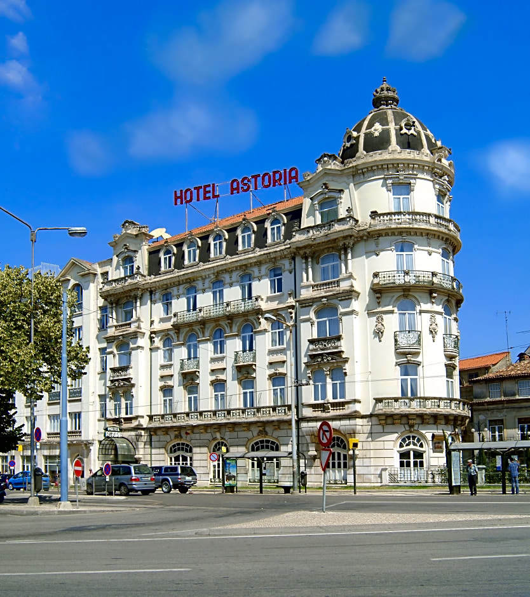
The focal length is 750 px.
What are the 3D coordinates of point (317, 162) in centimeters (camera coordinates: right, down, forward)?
(378, -979, 5416)

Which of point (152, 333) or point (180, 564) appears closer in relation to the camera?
point (180, 564)

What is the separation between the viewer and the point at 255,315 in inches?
2179

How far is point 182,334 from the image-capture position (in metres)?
60.3

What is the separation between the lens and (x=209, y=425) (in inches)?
2221

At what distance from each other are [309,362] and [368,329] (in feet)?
15.6

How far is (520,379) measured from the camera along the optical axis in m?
68.1

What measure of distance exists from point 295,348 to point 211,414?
9457 millimetres

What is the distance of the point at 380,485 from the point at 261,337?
1389cm

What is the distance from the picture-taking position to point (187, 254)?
61594 millimetres

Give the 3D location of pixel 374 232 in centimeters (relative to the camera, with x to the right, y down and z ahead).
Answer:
(737, -442, 5047)

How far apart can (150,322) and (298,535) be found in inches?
1847

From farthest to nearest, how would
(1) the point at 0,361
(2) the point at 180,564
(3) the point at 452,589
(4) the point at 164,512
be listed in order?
(1) the point at 0,361
(4) the point at 164,512
(2) the point at 180,564
(3) the point at 452,589

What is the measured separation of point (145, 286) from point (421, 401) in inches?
1014

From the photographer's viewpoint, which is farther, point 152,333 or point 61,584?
point 152,333

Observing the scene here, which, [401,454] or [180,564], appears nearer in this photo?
[180,564]

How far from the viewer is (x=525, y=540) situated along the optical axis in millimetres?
14570

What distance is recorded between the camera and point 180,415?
5853 cm

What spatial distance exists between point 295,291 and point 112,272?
66.4ft

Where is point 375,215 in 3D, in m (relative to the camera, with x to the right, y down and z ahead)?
(7.45, -5.60, 50.69)

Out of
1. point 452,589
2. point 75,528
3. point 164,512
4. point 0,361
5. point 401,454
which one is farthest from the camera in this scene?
point 401,454

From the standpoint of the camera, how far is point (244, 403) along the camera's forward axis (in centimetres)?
5553

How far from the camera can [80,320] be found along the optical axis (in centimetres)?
6775
